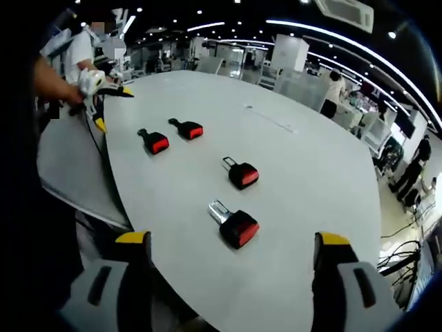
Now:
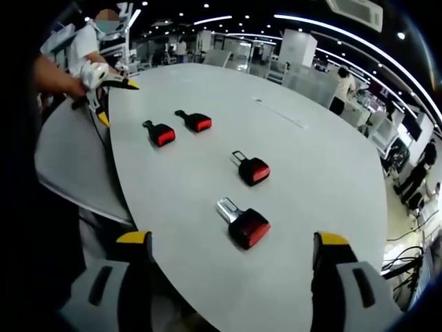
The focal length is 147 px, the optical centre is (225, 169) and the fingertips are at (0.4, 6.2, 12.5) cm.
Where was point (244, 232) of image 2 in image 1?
[235, 233]
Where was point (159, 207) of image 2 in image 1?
[154, 210]
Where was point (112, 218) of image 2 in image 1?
[109, 222]
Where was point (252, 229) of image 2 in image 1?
[242, 229]
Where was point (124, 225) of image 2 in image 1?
[121, 228]
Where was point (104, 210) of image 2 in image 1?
[102, 214]
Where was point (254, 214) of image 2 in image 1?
[244, 215]
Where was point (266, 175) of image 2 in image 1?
[255, 179]
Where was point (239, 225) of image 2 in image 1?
[230, 226]
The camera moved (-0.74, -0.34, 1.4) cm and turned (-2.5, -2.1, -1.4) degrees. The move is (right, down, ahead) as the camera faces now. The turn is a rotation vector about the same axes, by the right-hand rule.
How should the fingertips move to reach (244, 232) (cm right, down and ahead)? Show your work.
Same point in image 1: (235, 233)
Lens distortion: small
Without the rotation = (235, 233) rotated by (2.5, 2.1, 1.4) degrees = (239, 226)
Parallax in y = 226 - 232 = -6 px, too small to triangulate
Depth ≈ 18.6 cm
Right of the camera ≈ 2.6 cm
Down from the camera ≈ 8.6 cm
Offset = (right, down, depth) - fingertips = (2.6, 8.6, 18.6) - (0.4, 6.2, 12.5) = (2.2, 2.4, 6.1) cm
Would the fingertips close on that exact spot? no
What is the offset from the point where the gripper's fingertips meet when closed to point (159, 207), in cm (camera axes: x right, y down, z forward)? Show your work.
Same point in image 1: (154, 210)
Lens distortion: too large to triangulate
Depth ≈ 22.3 cm
Right of the camera ≈ -11.2 cm
Down from the camera ≈ 6.3 cm
Offset = (right, down, depth) - fingertips = (-11.2, 6.3, 22.3) - (0.4, 6.2, 12.5) = (-11.6, 0.1, 9.8) cm
Would the fingertips close on that exact spot? no
